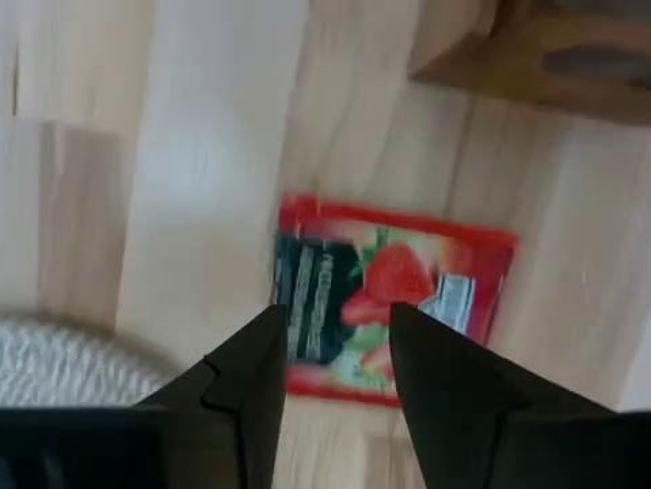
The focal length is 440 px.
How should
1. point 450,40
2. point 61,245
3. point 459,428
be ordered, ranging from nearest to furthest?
point 459,428 → point 450,40 → point 61,245

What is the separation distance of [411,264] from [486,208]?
0.030 m

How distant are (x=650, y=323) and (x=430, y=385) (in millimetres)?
115

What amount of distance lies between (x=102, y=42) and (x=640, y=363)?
0.202 metres

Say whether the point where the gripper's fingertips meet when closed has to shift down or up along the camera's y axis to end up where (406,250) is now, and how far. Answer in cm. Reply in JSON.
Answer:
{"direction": "up", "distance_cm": 1.8}

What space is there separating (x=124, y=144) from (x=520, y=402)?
0.124m

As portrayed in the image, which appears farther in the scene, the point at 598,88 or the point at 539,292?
the point at 539,292

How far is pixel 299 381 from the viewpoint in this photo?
0.144m

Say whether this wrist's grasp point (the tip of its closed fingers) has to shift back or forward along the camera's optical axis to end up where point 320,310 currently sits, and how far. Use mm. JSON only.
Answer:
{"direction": "forward", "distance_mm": 30}

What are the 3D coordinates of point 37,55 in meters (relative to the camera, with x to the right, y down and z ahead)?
(-0.086, -0.056, 0.126)

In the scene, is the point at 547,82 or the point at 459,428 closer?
the point at 459,428

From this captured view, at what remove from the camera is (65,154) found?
0.130m

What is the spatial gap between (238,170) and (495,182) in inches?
3.18

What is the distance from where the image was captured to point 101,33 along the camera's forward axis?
0.126 metres

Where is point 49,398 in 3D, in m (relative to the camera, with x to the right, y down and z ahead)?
(-0.088, 0.049, 0.134)

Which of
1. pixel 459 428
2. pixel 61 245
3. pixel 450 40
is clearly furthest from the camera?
pixel 61 245

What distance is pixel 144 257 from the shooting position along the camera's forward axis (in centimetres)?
13.7

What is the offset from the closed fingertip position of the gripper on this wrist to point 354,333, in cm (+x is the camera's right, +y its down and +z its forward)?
(0.5, 0.8, 3.2)

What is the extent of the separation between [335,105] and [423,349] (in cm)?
8.1

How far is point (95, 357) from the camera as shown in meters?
0.134

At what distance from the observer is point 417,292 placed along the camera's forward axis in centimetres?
14.1

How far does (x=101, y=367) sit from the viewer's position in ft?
0.441

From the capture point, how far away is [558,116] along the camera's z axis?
0.457 feet

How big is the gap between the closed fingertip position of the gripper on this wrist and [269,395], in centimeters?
3.5

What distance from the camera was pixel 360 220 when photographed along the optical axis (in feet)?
0.451

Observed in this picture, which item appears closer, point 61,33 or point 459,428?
point 459,428

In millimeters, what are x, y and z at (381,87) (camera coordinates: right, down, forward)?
(17, -47, 134)
